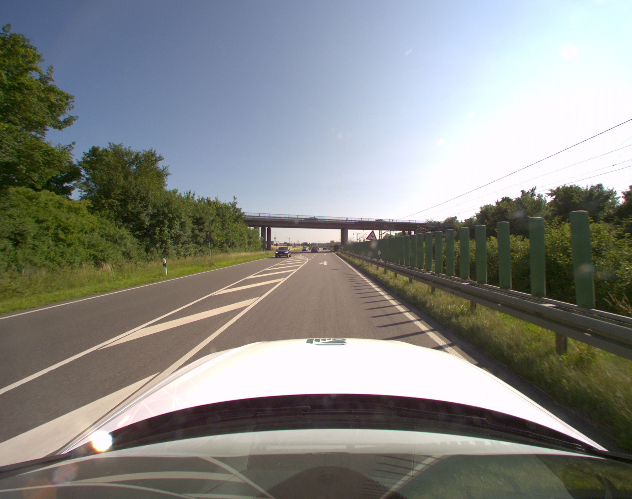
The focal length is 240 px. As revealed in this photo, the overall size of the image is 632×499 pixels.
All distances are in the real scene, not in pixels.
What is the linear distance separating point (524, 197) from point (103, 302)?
55432 millimetres

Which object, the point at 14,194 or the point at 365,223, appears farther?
the point at 365,223

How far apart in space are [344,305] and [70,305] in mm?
7505

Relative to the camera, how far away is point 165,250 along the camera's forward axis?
1988 cm

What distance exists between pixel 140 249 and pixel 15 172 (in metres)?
8.11

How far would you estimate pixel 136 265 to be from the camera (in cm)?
1608

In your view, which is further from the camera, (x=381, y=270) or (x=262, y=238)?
(x=262, y=238)

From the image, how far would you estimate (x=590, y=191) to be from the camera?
3133 centimetres

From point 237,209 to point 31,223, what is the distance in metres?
30.9

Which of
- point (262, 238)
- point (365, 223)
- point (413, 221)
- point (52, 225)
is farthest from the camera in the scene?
point (413, 221)

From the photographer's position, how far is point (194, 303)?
6.82 m

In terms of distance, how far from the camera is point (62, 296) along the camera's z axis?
26.7 feet

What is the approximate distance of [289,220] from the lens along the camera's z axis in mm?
59943

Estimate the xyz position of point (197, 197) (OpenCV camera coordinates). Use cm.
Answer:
(-1384, -607, 2900)

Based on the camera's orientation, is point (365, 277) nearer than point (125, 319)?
No

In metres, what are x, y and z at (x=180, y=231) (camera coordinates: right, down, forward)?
(-11.16, -1.51, 20.57)

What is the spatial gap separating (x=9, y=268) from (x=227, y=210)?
24187mm

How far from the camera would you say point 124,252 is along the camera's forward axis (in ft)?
53.1

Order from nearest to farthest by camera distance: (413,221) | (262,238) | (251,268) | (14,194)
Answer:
1. (14,194)
2. (251,268)
3. (262,238)
4. (413,221)

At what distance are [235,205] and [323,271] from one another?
32117 mm

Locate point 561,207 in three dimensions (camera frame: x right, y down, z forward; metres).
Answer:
(35.75, -6.05, 34.29)

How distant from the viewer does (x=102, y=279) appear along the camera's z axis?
1162 centimetres

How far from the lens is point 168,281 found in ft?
39.1
